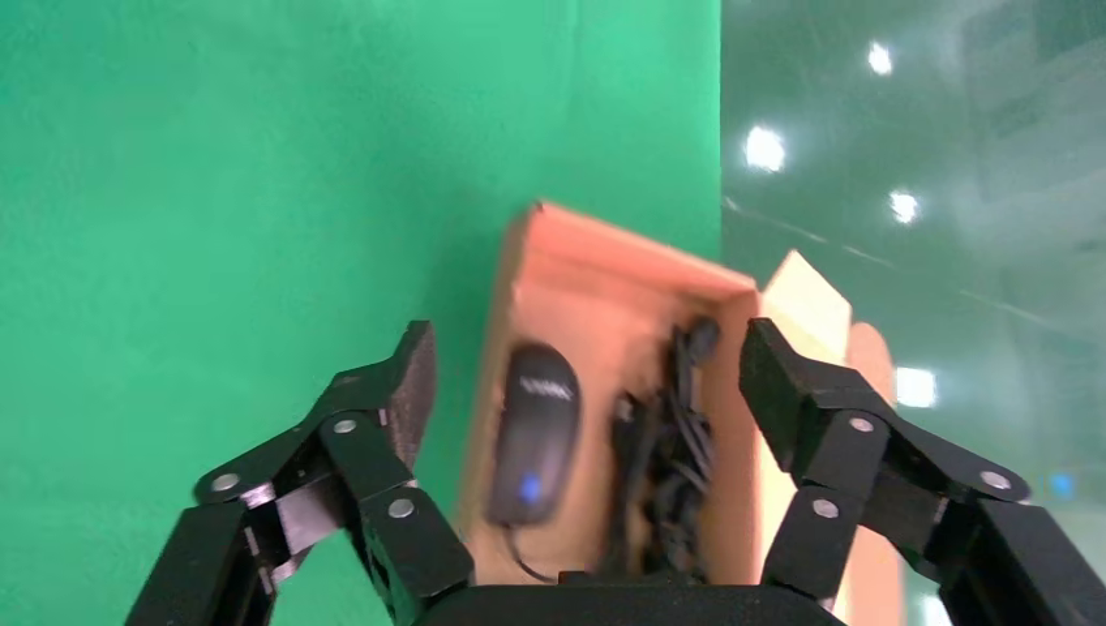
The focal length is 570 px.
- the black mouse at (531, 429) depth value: 32 cm.
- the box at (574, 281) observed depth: 39 cm.
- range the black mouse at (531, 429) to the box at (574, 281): 12 cm.
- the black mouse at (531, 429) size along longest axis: 10 cm.
